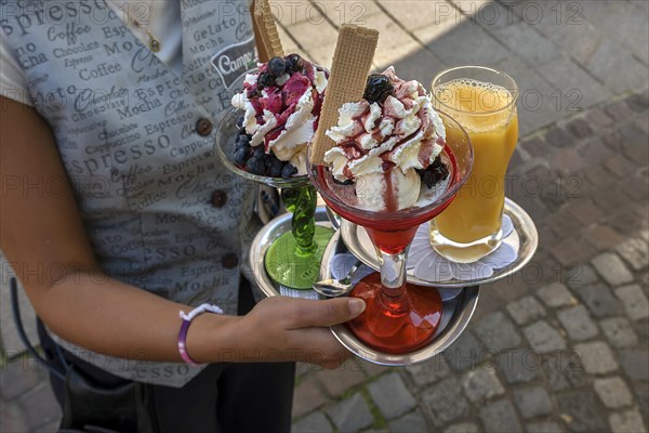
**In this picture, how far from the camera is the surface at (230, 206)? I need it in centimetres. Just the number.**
82.1

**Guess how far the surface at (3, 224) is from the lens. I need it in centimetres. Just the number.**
72.3

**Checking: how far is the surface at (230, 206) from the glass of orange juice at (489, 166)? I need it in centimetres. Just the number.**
20.9

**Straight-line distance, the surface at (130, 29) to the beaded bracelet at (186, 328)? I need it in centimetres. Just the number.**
22.6

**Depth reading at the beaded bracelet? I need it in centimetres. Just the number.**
76.9

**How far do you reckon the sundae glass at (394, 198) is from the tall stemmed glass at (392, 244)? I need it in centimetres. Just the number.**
6.1

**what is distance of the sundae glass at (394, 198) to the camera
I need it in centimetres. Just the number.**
67.7

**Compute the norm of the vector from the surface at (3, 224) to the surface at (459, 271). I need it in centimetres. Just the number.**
34.3

